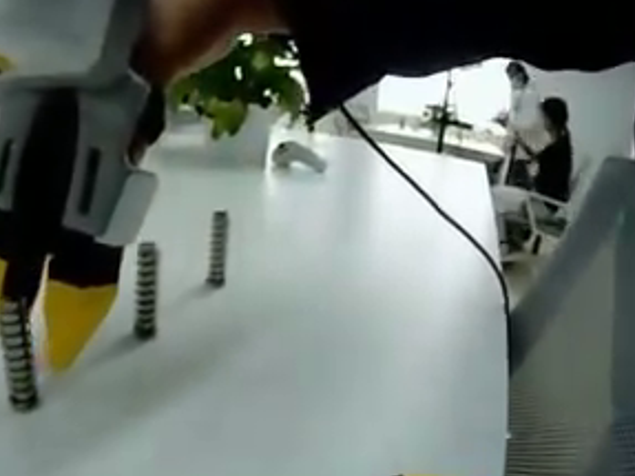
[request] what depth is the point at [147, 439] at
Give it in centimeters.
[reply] 18.3 centimeters
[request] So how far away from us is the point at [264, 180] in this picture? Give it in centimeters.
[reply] 81.5 centimeters
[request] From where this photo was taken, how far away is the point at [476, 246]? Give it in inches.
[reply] 23.2 inches
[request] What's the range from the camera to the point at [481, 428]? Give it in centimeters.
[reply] 23.5 centimeters
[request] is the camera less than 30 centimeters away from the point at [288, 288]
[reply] no
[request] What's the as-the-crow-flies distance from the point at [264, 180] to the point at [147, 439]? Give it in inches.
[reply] 26.0 inches
